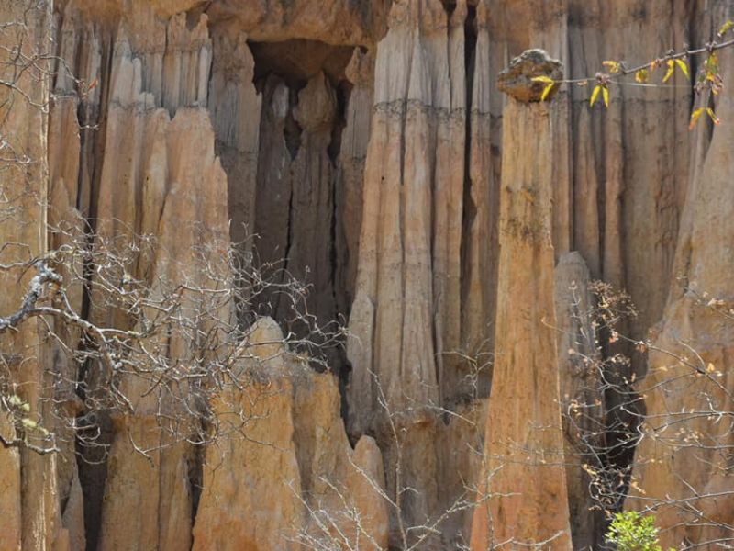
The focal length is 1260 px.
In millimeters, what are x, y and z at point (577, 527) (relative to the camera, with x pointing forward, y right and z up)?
(18734, 3129, -3743)

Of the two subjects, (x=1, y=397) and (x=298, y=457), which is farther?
(x=298, y=457)

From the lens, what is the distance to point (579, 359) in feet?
62.8

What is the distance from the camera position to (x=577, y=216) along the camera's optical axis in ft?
69.8

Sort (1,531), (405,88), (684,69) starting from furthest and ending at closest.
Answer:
(405,88) > (1,531) > (684,69)

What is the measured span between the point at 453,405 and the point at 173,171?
20.8 ft

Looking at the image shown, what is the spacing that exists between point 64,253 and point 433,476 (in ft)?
38.6

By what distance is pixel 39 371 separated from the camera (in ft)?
38.1

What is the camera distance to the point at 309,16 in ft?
79.6

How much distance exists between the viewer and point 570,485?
18828 millimetres

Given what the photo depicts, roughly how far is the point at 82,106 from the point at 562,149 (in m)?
8.57

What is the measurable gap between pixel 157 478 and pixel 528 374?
7106 millimetres

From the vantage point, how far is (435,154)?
22516 millimetres

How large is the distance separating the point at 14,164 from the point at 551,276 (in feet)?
23.0

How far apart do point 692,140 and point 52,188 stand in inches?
412

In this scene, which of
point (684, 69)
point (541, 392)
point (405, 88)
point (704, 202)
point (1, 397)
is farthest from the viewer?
point (405, 88)

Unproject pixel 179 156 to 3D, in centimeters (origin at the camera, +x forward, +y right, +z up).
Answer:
(2203, -328, 208)

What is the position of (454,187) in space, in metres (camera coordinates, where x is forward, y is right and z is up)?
(22.23, 1.55, 1.55)

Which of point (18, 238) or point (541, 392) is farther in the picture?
point (541, 392)

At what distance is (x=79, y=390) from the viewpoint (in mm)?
20812

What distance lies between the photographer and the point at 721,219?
59.7 ft

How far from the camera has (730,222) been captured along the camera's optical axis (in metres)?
18.1

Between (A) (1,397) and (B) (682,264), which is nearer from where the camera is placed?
(A) (1,397)
